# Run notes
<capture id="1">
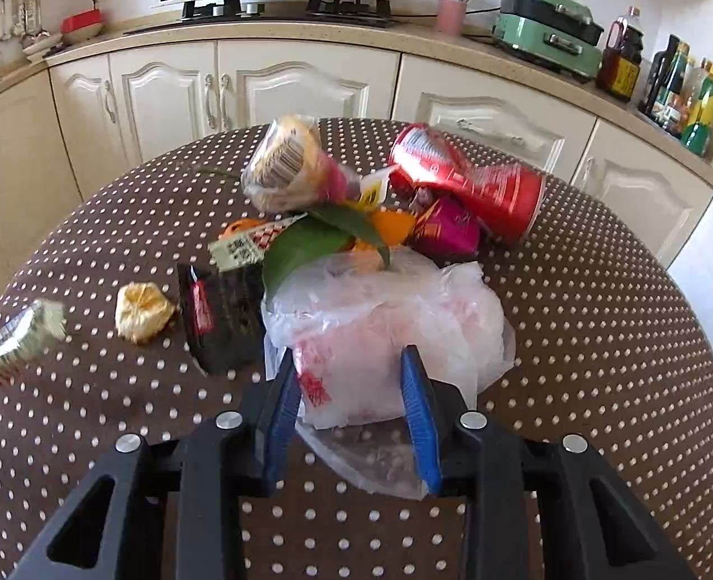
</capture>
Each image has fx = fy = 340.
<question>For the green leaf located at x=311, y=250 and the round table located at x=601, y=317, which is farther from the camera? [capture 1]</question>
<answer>the round table</answer>
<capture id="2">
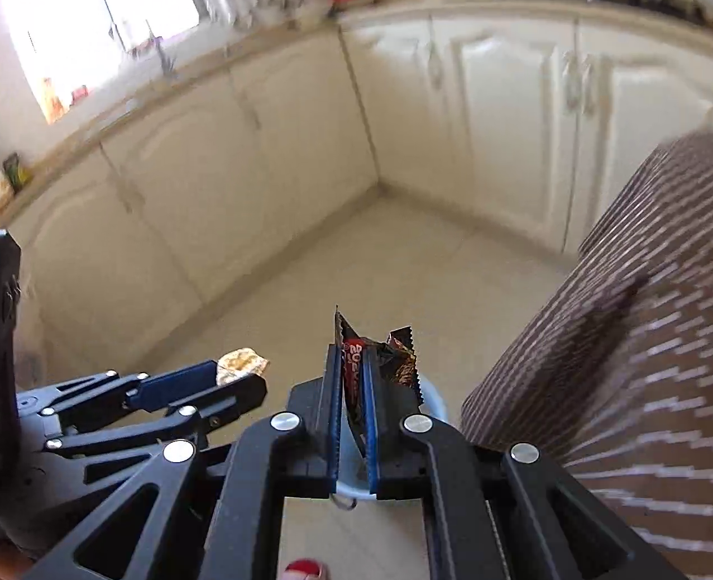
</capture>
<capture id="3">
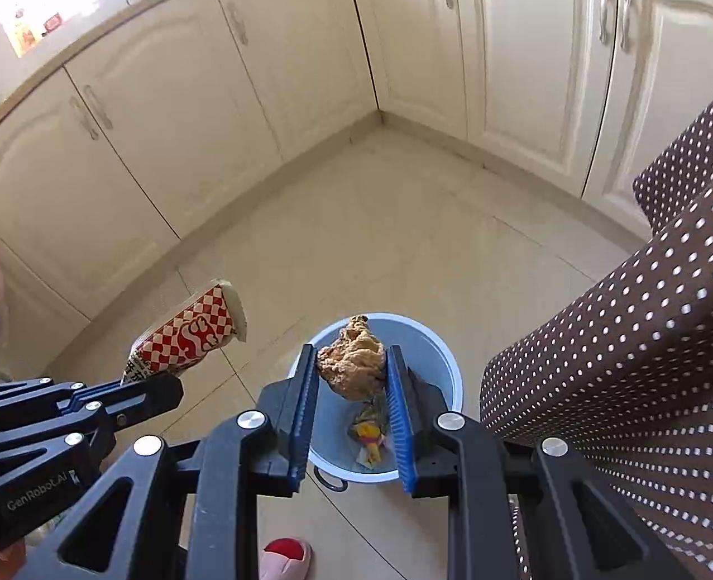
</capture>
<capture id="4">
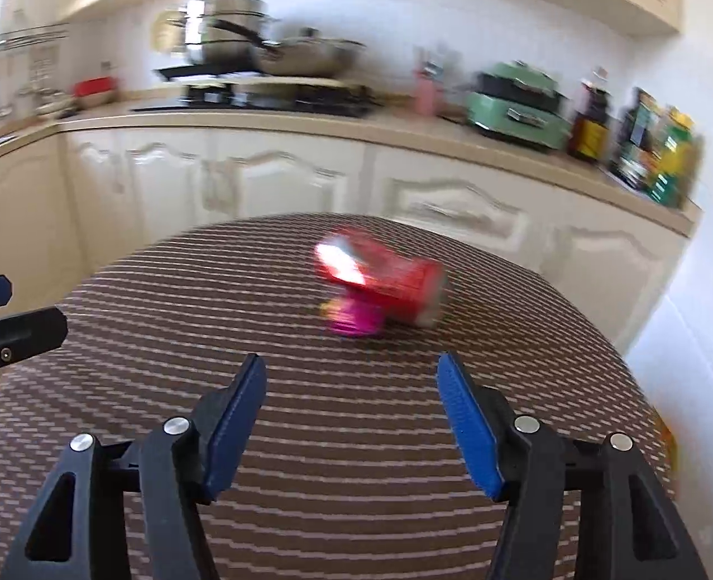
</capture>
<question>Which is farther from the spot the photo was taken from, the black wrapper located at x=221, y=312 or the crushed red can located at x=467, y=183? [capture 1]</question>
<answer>the crushed red can</answer>
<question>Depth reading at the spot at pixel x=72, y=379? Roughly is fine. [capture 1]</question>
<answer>5 inches</answer>
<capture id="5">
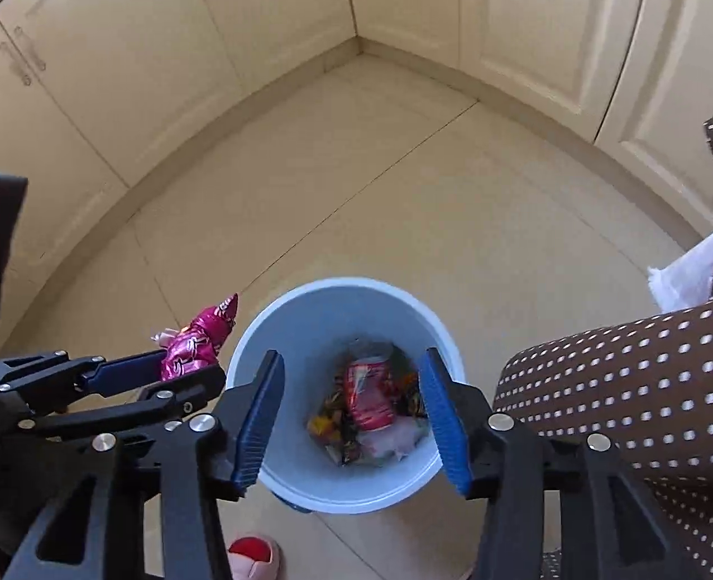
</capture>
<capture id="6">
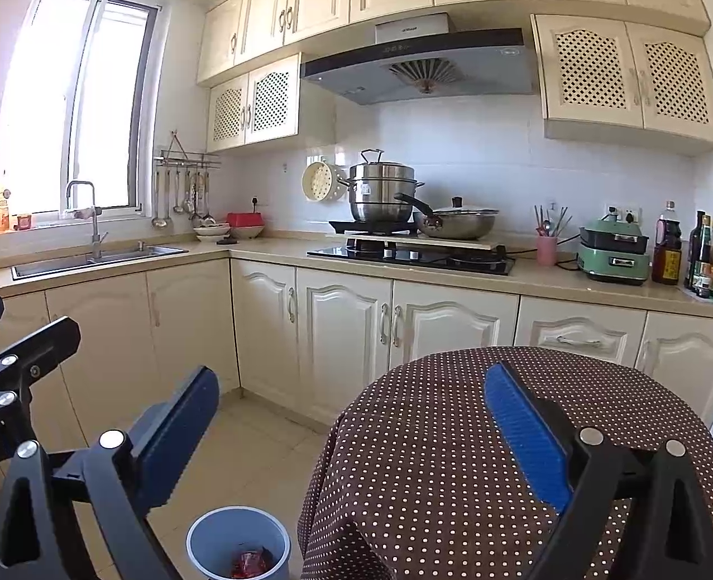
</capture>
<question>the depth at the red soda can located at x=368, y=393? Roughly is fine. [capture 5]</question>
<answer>18 inches</answer>
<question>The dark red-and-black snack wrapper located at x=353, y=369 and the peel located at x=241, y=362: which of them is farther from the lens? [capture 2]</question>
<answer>the peel</answer>
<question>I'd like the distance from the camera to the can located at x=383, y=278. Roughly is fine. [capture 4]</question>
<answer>10 inches</answer>
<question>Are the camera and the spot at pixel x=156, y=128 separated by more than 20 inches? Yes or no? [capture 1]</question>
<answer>yes</answer>
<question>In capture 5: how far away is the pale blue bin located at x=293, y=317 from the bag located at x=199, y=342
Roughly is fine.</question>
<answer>9 inches</answer>
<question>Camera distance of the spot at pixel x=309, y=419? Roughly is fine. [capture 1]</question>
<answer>5 inches</answer>
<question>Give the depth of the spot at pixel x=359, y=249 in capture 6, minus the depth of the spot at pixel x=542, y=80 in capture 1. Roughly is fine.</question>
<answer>36 inches</answer>
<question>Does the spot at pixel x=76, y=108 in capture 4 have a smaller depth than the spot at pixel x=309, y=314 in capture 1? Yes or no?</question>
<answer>no</answer>
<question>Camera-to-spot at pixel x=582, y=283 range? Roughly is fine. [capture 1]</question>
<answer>8 inches</answer>
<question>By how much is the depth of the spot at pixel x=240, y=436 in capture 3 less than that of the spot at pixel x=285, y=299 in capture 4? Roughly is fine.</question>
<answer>9 inches</answer>
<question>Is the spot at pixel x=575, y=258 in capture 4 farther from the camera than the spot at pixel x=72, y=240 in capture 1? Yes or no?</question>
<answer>yes</answer>
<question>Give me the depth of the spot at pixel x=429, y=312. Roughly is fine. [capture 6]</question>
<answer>42 inches</answer>
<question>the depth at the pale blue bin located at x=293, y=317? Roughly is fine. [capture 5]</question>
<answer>15 inches</answer>
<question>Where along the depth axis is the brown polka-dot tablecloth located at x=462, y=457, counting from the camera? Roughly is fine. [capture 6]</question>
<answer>14 inches</answer>
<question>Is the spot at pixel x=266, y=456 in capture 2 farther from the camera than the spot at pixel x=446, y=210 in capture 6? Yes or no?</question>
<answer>no</answer>
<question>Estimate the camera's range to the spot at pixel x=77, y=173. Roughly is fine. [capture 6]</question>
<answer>51 inches</answer>
